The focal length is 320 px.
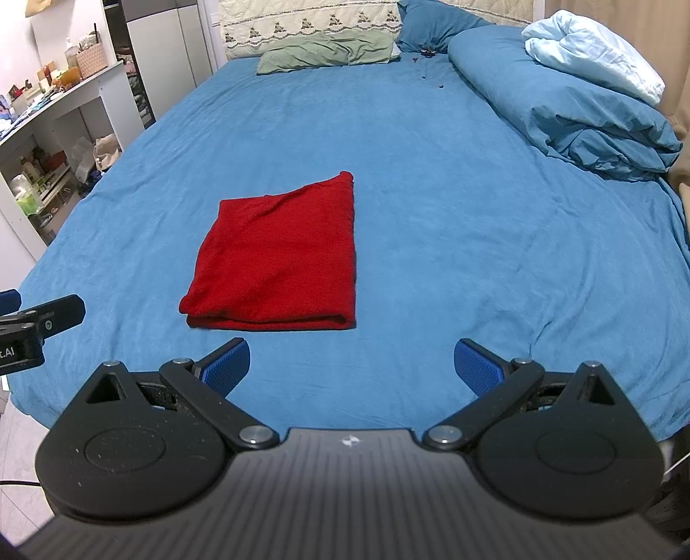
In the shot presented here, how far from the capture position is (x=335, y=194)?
54.3 cm

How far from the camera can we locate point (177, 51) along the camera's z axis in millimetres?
1269

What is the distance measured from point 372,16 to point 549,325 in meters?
1.620

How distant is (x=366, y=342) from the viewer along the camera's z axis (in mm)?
365

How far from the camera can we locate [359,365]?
34.7 cm

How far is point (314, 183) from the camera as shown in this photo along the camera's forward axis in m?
0.559

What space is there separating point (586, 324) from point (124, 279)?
72.2cm

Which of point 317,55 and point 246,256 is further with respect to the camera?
point 317,55

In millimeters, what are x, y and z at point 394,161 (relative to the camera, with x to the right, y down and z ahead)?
(93, -220, 617)

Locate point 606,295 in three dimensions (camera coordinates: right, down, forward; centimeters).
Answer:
(39.1, 3.7, 36.9)

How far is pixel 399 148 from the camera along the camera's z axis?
656 millimetres

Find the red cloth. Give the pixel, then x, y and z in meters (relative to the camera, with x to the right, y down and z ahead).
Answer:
(276, 262), at (-0.104, -0.011, 0.450)

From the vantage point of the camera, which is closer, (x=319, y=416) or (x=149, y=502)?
(x=149, y=502)

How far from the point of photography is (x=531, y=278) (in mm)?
405

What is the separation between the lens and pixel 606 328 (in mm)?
336

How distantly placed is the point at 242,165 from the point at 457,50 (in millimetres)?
936

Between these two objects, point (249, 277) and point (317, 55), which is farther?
point (317, 55)

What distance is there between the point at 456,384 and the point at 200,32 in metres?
2.180
